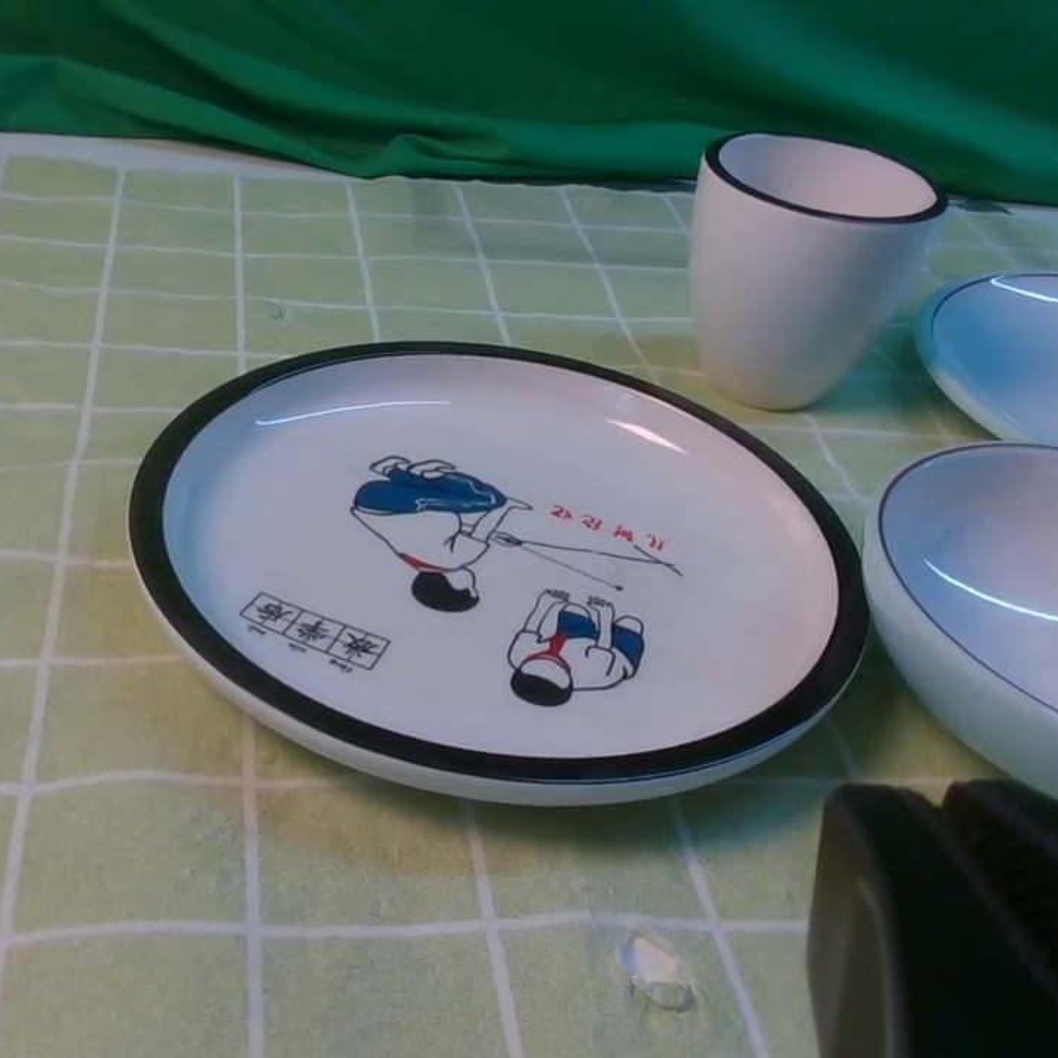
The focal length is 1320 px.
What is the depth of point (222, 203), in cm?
54.2
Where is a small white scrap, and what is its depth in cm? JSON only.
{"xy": [647, 957], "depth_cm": 26.4}
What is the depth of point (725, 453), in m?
0.388
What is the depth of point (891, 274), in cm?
41.1
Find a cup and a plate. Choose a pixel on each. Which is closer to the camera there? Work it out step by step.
Cup: at (817, 218), depth ~ 39.4 cm
Plate: at (504, 578), depth ~ 35.1 cm
Depths: 35.1 < 39.4
Closer to the camera: plate
